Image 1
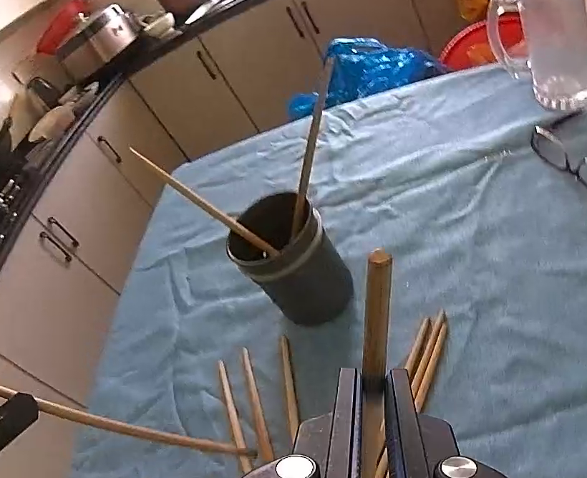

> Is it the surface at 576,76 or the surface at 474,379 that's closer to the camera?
surface at 474,379
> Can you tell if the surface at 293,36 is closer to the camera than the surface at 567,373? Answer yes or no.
no
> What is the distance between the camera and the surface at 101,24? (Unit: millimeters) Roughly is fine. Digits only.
1437
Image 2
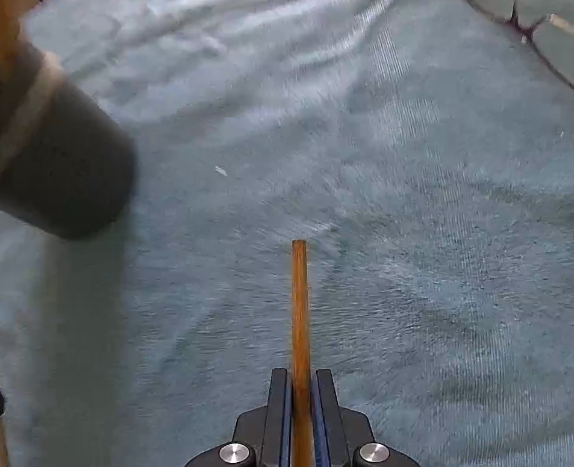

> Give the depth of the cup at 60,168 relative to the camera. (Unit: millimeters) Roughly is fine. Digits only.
136
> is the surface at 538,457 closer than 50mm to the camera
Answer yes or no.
no
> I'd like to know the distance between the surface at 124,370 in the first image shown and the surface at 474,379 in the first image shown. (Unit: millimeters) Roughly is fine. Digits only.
397
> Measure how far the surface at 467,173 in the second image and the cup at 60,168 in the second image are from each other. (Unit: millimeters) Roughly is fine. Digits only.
175
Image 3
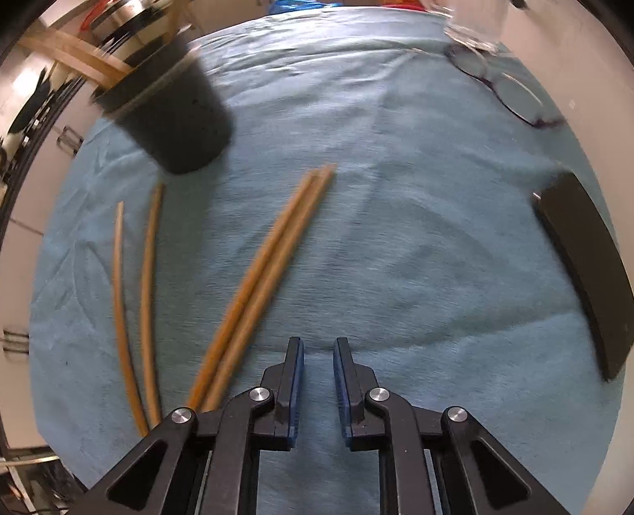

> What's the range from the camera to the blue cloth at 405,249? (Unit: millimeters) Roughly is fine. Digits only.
133
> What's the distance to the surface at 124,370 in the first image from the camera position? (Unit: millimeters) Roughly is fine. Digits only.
491
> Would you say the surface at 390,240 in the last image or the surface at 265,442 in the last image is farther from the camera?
surface at 390,240 in the last image
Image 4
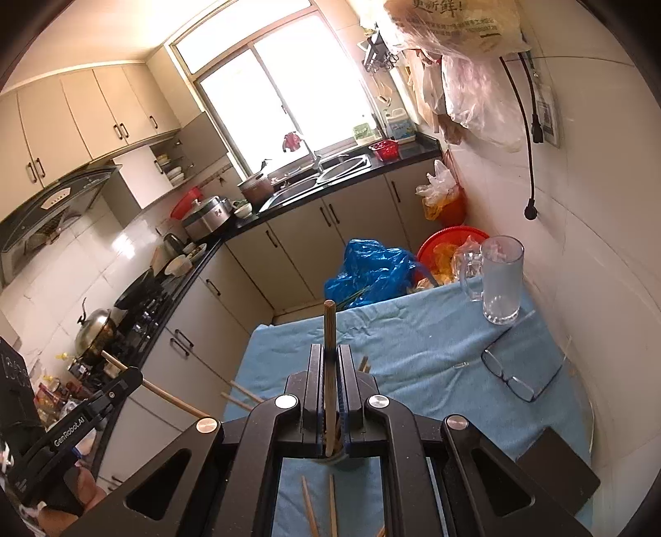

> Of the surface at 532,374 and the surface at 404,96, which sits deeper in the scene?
surface at 404,96
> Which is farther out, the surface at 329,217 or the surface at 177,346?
surface at 329,217
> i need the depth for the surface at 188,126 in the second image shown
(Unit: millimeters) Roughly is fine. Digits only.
191
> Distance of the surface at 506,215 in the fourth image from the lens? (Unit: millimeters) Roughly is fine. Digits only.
636
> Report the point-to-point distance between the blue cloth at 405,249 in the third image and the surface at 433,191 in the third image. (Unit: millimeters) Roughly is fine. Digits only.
44
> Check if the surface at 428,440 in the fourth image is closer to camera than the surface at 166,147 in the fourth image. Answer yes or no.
yes
